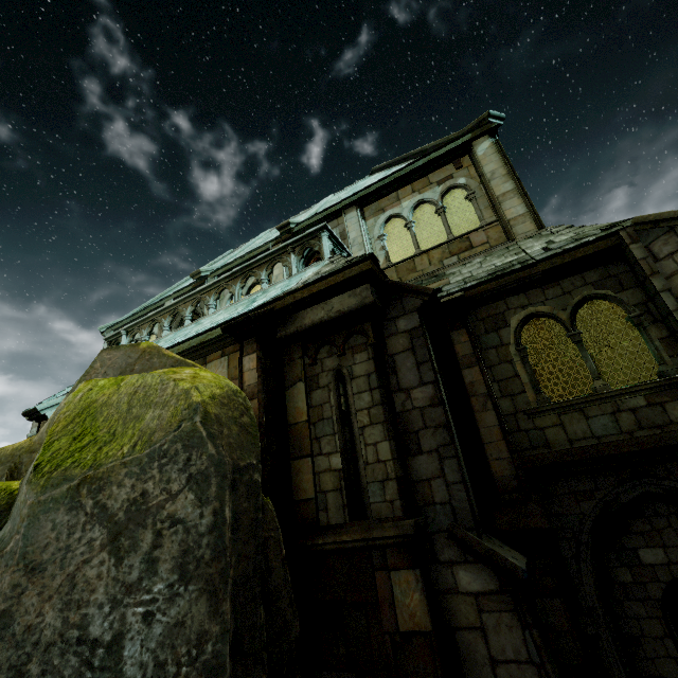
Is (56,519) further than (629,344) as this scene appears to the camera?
No

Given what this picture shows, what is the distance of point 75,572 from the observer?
203 cm

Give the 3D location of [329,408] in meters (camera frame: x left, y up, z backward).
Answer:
(0.16, -1.20, -5.89)

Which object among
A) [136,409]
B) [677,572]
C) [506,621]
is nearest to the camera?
[136,409]

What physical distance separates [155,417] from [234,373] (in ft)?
14.9

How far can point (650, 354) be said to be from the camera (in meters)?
5.80

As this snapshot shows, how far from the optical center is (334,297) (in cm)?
638

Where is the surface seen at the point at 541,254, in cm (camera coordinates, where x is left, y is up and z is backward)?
(-417, 173, -697)

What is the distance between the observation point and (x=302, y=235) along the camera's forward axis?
8.81m

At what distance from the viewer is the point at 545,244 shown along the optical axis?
7469 millimetres

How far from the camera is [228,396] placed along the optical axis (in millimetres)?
2996

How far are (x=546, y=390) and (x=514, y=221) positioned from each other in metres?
13.9

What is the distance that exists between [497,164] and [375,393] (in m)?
7.86

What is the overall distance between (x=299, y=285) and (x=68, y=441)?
15.6ft

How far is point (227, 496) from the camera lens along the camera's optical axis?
92.7 inches

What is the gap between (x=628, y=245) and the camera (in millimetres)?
6078

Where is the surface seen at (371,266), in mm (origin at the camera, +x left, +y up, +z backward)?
(-570, 1279, -5977)

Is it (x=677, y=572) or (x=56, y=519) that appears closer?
(x=56, y=519)

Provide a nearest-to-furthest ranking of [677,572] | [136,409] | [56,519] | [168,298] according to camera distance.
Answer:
[56,519] → [136,409] → [677,572] → [168,298]

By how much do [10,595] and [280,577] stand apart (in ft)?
7.28

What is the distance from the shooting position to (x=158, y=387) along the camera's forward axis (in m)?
3.02

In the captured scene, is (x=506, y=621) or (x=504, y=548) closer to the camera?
(x=506, y=621)

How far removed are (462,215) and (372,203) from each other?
221 inches
